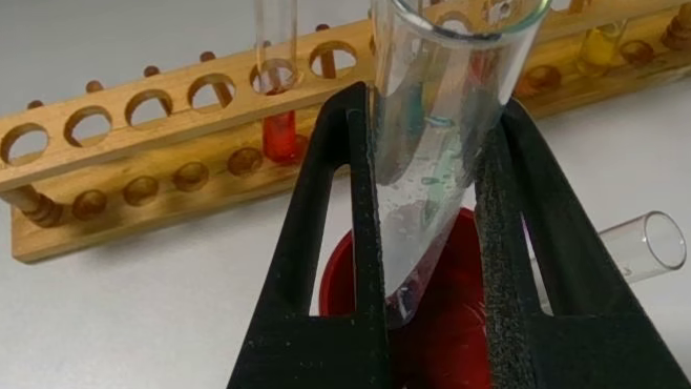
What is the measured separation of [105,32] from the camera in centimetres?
45.7

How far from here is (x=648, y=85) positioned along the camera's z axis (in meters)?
0.397

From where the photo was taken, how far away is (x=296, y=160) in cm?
38.2

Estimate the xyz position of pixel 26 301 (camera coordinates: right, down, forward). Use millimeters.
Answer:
(-174, 57, 381)

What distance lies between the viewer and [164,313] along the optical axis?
370 millimetres

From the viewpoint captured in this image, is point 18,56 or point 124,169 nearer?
point 124,169

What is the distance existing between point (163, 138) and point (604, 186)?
0.238m

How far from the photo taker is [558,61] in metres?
0.396

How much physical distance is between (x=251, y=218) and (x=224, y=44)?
0.418ft

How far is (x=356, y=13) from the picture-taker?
445 millimetres

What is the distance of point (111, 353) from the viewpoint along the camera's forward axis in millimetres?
363

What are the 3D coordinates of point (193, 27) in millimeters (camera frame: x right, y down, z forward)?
(-102, -113, 452)

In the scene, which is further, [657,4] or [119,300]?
[119,300]

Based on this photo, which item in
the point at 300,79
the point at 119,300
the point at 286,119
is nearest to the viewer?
the point at 300,79

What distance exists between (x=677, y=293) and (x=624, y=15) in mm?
144

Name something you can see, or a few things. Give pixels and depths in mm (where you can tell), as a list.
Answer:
- wooden rack (116, 141): 313 mm
- dark red cup (447, 355)
- clear test tube (456, 19)

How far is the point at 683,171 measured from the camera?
14.74 inches

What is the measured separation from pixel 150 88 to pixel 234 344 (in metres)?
0.137
